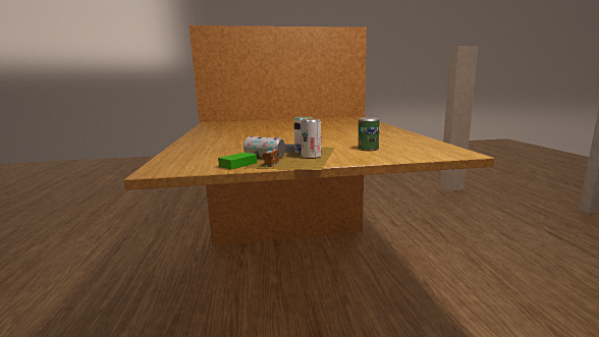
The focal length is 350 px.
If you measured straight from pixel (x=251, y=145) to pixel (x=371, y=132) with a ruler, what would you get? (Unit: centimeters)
40.9
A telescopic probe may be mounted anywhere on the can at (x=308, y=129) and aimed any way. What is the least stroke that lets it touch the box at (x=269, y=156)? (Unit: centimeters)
9.0
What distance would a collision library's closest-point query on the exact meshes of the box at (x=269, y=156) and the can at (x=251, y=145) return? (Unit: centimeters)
1.8
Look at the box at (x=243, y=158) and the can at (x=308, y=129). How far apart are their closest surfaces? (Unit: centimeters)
14.8
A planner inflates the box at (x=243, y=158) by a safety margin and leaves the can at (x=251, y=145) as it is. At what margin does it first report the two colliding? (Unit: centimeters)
2.6
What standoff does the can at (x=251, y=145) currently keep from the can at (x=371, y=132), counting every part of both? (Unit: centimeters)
27.0
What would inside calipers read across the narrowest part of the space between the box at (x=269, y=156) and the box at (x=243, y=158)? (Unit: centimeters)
4.1
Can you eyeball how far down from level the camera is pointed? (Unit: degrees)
14
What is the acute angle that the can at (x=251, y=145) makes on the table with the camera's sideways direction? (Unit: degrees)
24
